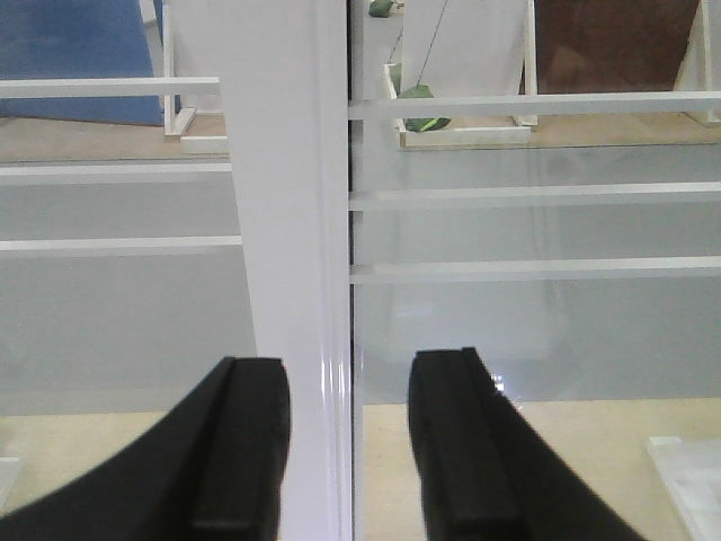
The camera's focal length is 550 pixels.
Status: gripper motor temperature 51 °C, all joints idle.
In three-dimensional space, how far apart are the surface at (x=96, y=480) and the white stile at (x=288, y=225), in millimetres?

319 mm

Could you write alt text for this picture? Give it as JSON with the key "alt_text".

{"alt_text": "Two dark, blurred gripper fingers in front of a pale upright post with horizontal rails on both sides."}

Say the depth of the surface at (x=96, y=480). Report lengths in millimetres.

73 mm

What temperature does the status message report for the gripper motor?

The gripper motor is reported at 51 °C.

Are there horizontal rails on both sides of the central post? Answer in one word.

Yes

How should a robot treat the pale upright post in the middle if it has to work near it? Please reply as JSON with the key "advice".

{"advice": "Treat the post as a fixed obstacle: approach slowly, keep the gripper clear of it, and don't try to grasp or pull it."}

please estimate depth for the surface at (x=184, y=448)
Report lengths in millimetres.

79 mm

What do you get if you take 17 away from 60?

It's 43.

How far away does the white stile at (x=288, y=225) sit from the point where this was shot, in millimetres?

388 mm

